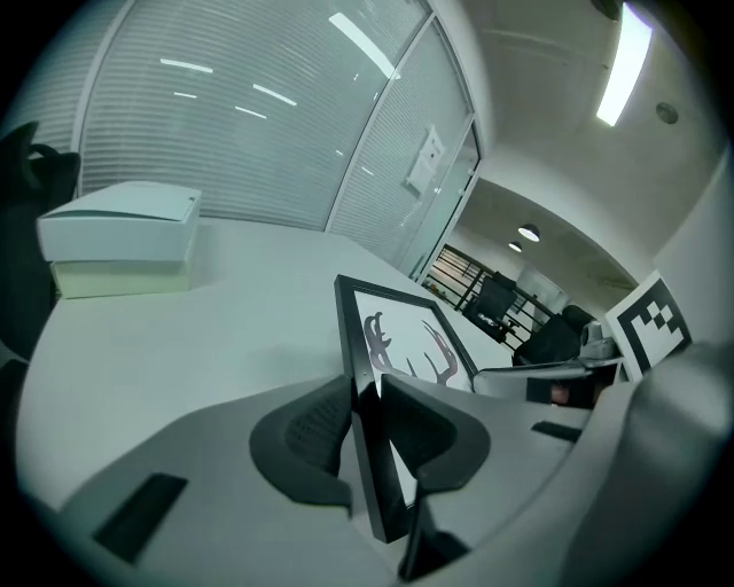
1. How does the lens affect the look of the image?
Wide fisheye distortion with dark corners
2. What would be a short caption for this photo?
Gripper at a framed picture
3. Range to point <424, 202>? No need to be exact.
1.5 m
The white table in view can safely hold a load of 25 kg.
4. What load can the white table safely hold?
25 kg
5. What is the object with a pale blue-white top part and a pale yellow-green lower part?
A box
